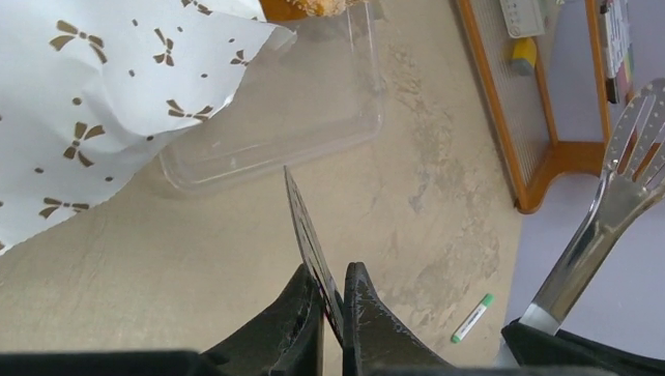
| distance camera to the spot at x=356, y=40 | 46.6 centimeters. |
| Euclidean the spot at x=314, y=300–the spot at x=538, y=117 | 79.6 centimeters. |
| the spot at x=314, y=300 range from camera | 10.6 centimeters. |
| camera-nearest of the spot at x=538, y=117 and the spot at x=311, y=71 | The spot at x=311, y=71. |
